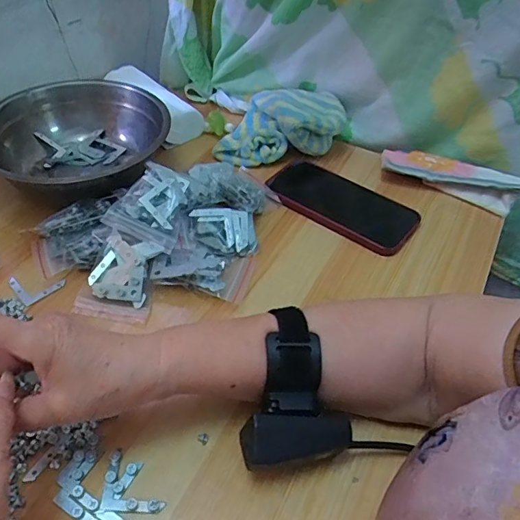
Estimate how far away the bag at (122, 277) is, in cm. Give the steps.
Endpoints: (117, 231), (90, 316)
Physical size ≈ 8.2 cm
Apparent size = √((117 − 90)² + (316 − 231)²) = 89 px
Focal length ≈ 470 px
Depth = focal length × physical size ÷ apparent size = 470 × 8.2 ÷ 89 = 43.3 cm
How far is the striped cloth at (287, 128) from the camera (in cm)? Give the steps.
Endpoints: (214, 147), (347, 124)
Physical size ≈ 16.5 cm
Apparent size = √((347 − 214)² + (147 − 124)²) = 135 px
Depth = focal length × physical size ÷ apparent size = 470 × 16.5 ÷ 135 = 57.4 cm
